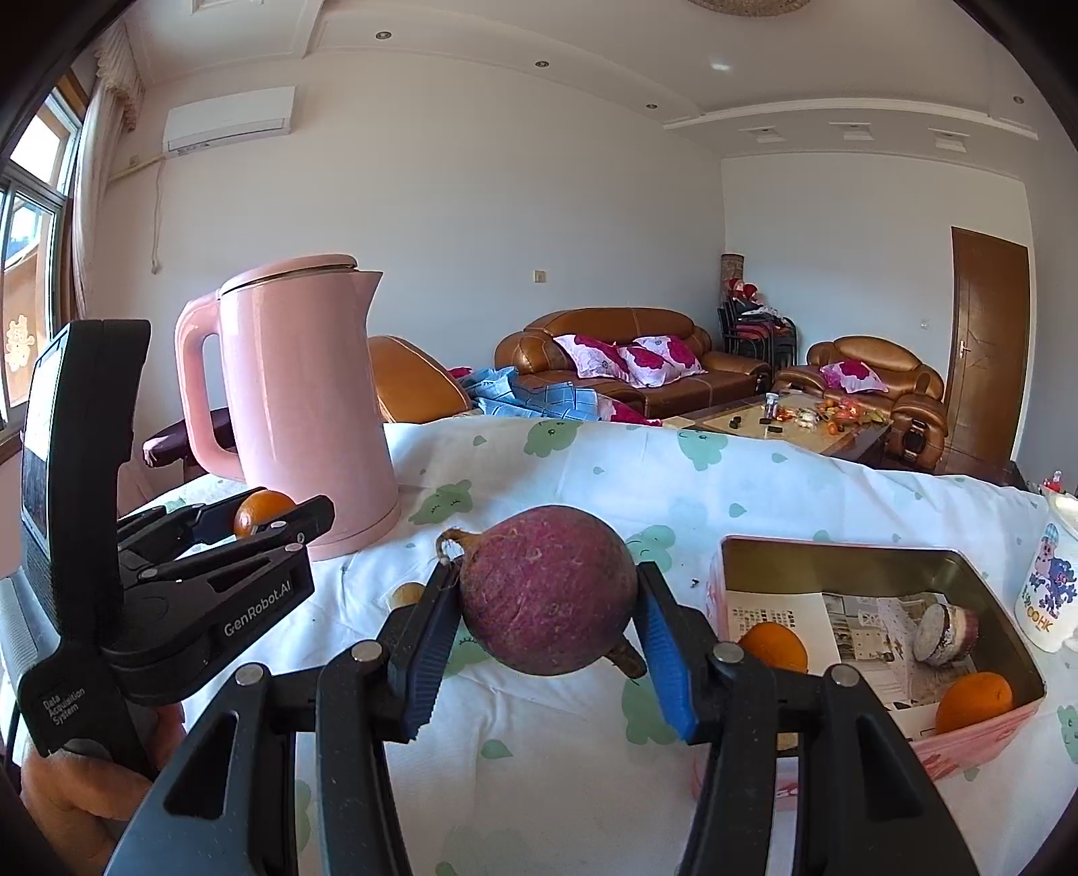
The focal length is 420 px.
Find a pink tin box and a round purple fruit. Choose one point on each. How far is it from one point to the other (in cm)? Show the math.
Pink tin box: pixel (876, 647), depth: about 17.4 cm
Round purple fruit: pixel (550, 600), depth: about 9.4 cm
Difference in the image plane: about 21.8 cm
Depth difference = 17.4 - 9.4 = 8.0 cm
Distance = sqrt(difference in the image plane^2 + depth difference^2) = sqrt(21.8^2 + 8.0^2) = 23.2 cm
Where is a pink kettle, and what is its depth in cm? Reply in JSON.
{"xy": [304, 398], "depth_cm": 26.1}
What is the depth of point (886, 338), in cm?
277.7
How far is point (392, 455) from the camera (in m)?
0.419
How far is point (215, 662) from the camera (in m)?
0.079
